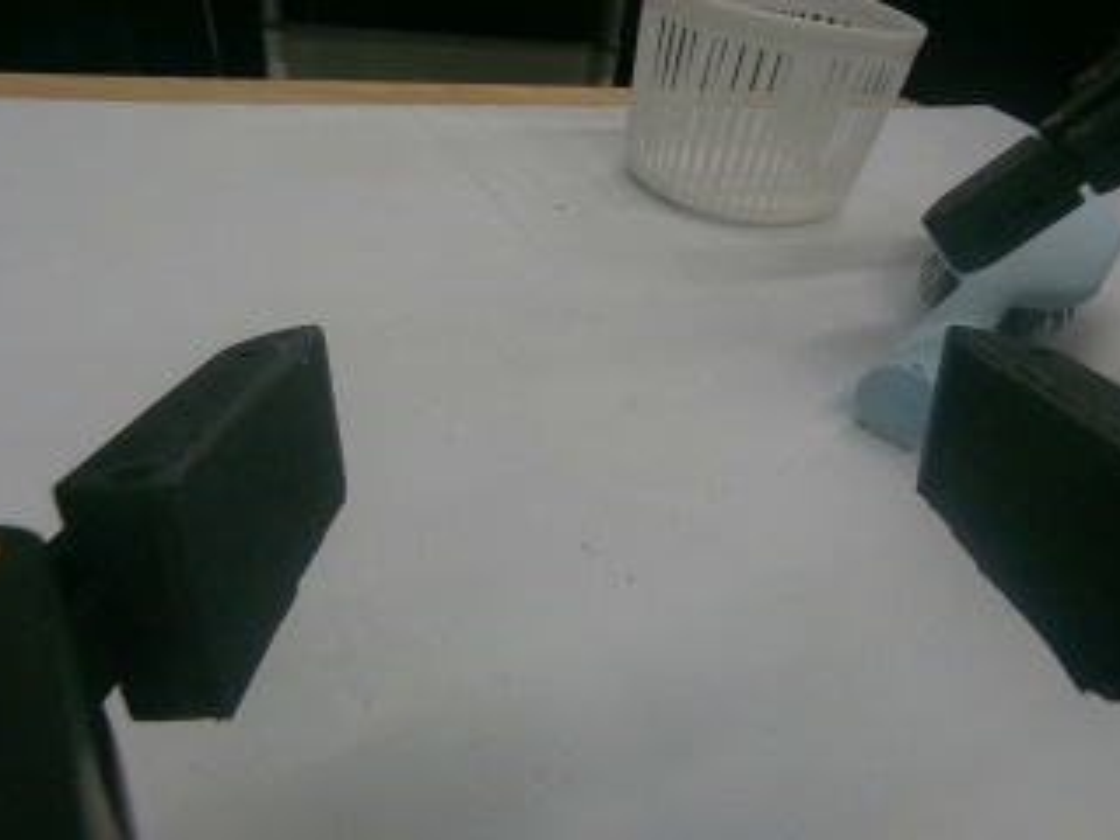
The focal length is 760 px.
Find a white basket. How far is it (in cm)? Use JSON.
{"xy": [768, 78], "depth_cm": 32.8}
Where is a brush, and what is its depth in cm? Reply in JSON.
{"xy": [1020, 295], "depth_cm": 30.6}
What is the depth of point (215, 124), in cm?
36.1
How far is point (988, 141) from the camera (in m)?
0.590
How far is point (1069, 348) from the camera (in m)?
0.342
